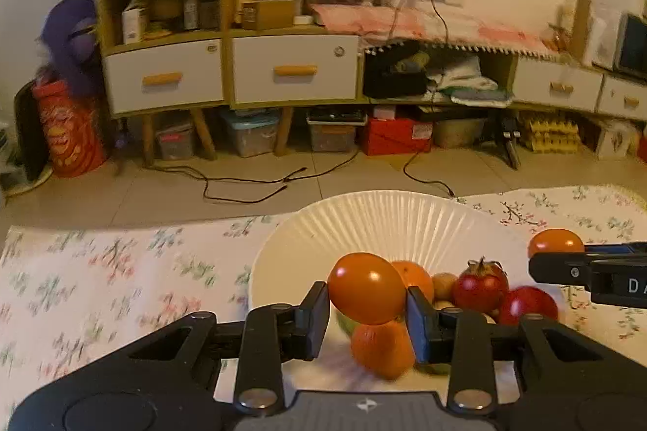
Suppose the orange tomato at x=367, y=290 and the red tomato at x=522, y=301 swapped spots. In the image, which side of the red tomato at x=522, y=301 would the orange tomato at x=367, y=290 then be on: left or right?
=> right
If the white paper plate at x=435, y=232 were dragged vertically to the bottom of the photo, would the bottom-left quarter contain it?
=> no
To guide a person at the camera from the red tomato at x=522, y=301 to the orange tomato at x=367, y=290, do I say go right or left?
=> left
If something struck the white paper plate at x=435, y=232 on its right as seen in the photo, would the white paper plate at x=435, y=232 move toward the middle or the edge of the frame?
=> the middle
